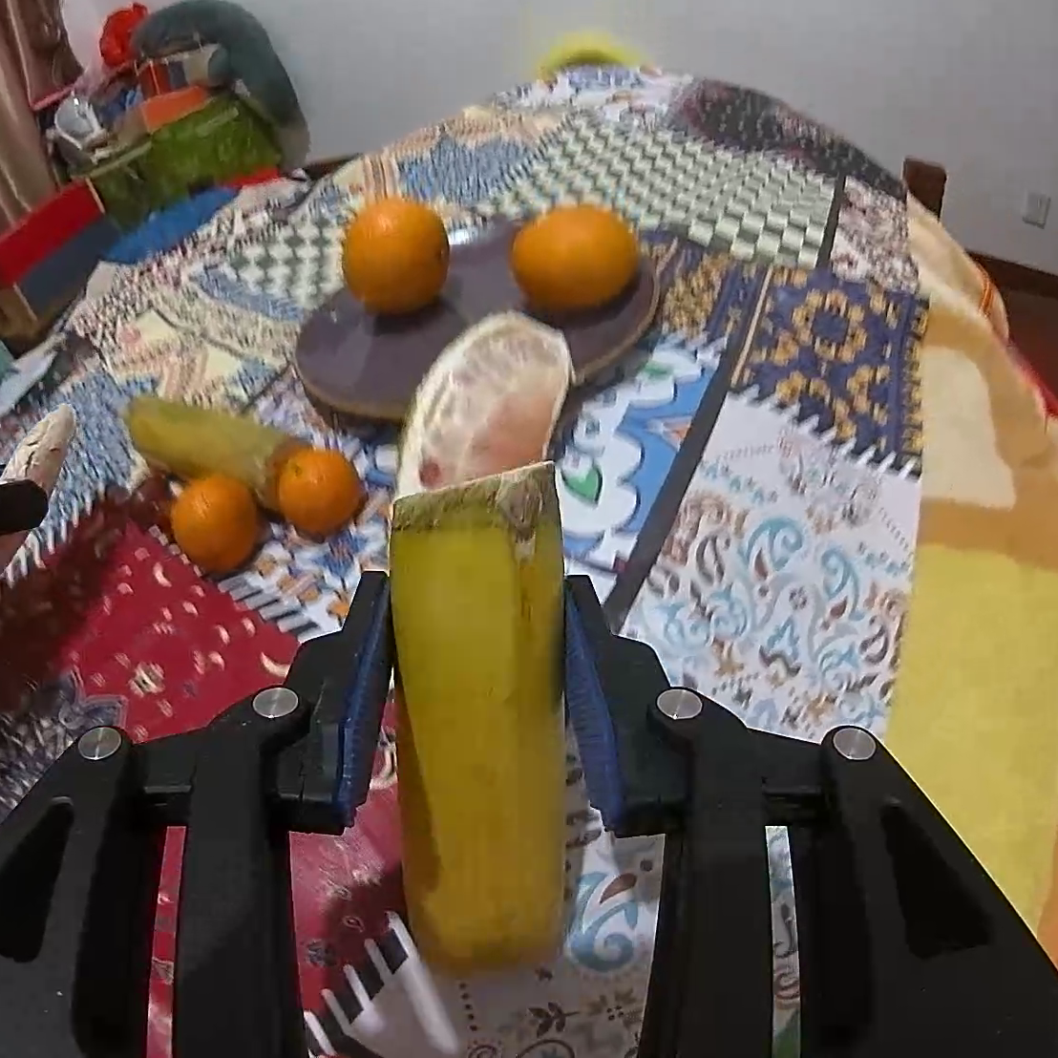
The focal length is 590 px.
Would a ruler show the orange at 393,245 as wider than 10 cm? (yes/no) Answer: no
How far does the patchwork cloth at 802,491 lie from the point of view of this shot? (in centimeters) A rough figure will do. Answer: 20 cm
